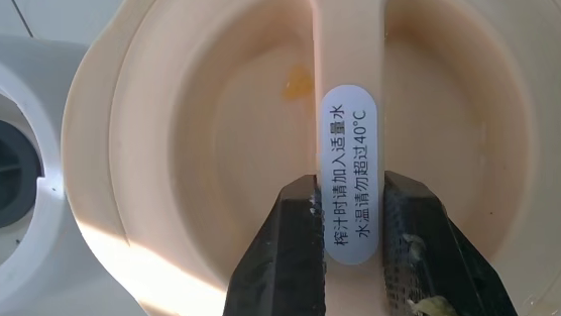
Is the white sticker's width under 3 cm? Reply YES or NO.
YES.
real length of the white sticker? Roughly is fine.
Approximately 4 cm.
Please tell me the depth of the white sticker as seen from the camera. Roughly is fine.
Approximately 9 cm.
